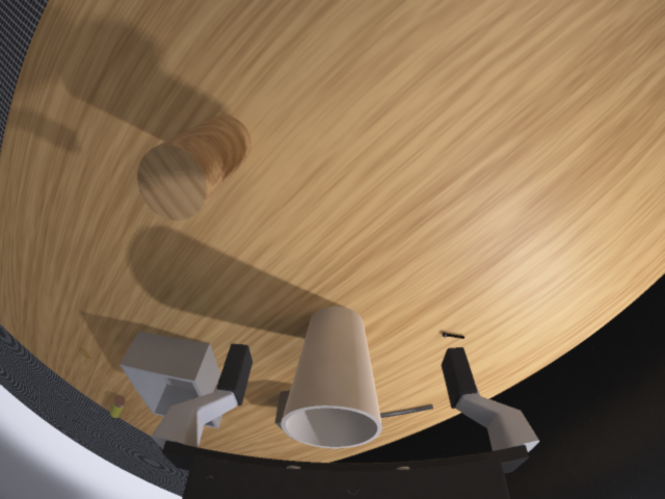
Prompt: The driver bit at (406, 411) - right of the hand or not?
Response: yes

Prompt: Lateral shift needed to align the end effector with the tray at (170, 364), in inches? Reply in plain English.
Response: The horizontal offset in the image from the tool tip to the tray at (170, 364) is 6.4 inches left.

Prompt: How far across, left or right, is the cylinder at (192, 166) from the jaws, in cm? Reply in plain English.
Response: With respect to the gripper tips, the lateral displacement of the cylinder at (192, 166) is 6.7 centimetres left.

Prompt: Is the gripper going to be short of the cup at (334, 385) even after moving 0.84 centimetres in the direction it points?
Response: yes

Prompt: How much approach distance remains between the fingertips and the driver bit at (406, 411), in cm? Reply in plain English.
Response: Only counting the approach direction, the driver bit at (406, 411) is forward of the fingertip plane by 9.9 centimetres.

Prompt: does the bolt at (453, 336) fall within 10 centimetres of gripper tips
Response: no

